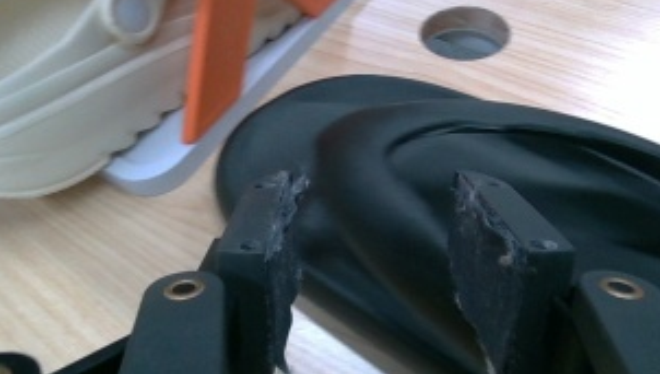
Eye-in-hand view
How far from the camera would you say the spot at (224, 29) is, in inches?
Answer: 8.4
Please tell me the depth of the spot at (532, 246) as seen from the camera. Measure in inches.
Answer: 2.8
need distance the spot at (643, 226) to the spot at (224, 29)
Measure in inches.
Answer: 7.5
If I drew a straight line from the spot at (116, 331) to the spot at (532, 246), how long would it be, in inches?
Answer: 6.7
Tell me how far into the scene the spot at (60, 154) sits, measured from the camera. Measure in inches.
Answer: 8.0
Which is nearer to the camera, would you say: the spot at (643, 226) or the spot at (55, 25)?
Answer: spot at (643, 226)
